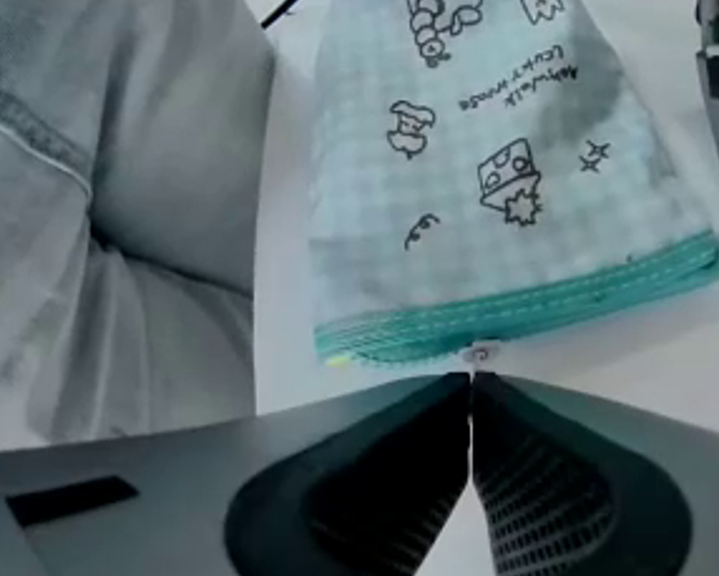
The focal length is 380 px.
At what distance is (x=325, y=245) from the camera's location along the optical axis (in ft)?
0.465

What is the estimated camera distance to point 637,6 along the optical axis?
14.7cm

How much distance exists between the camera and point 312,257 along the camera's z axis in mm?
143

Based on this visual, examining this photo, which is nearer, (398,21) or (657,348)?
(657,348)

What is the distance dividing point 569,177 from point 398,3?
4.25 inches

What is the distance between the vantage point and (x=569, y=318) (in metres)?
0.110

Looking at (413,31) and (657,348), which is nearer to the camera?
(657,348)

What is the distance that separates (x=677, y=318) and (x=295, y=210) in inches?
6.42

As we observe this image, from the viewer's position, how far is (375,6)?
141 millimetres

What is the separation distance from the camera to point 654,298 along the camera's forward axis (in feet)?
0.331

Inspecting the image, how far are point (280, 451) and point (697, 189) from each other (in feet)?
0.553

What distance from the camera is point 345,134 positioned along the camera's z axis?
14.6 cm

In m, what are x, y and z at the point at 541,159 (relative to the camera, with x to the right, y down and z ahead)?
(0.061, -0.042, 0.113)

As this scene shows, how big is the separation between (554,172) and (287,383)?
0.409 ft

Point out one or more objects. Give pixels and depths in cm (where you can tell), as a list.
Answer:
- teal zip band (544, 295)
- checked pouch (481, 152): 12.8 cm

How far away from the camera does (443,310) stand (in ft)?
0.405

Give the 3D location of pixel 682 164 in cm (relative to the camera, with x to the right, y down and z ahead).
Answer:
(13.5, -4.6, 11.6)

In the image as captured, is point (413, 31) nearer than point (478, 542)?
No
